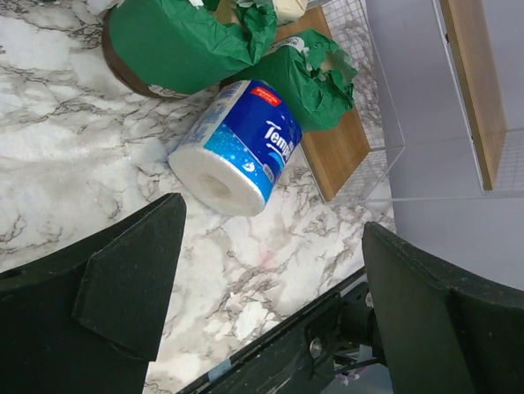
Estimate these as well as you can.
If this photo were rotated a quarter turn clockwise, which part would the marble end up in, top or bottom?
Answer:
top
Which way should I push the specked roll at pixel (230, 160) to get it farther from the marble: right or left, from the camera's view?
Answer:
right
